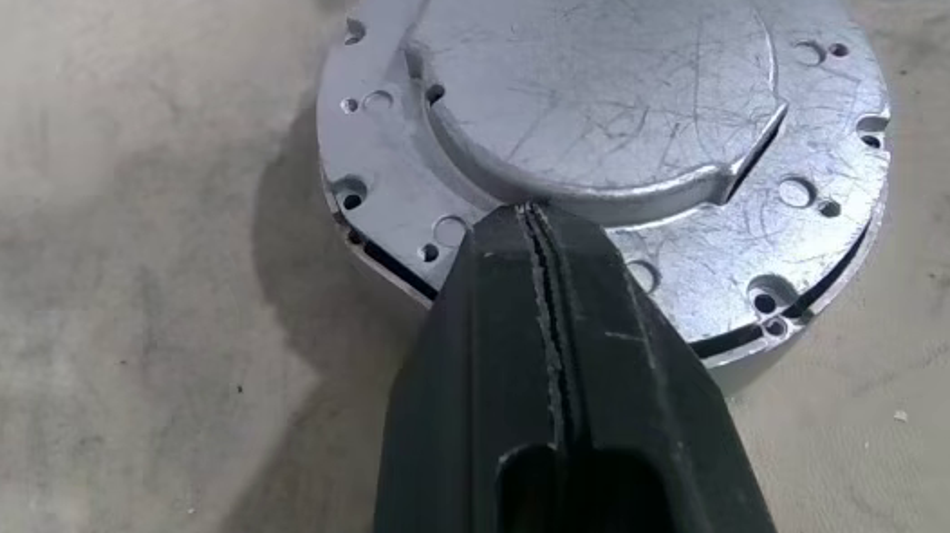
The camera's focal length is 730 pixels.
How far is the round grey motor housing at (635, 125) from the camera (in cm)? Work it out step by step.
Physical size ≈ 9.1 cm
Edge pixels: (330, 58), (885, 181)
Apparent size = √((885 − 330)² + (181 − 58)²) = 568 px
Depth = focal length × physical size ÷ apparent size = 730 × 9.1 ÷ 568 = 11.7 cm
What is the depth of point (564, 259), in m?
0.081
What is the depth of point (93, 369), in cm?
13.3
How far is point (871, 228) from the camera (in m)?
0.104
